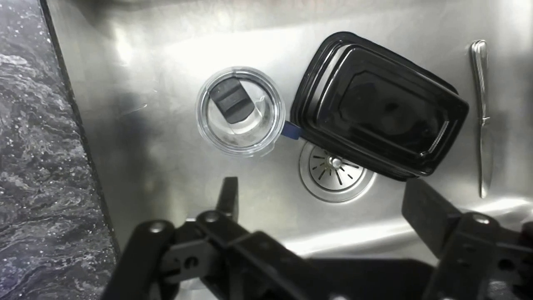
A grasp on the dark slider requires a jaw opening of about 3.3 cm.
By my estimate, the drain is 44.6 cm from the camera.
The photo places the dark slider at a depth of 29.8 cm.
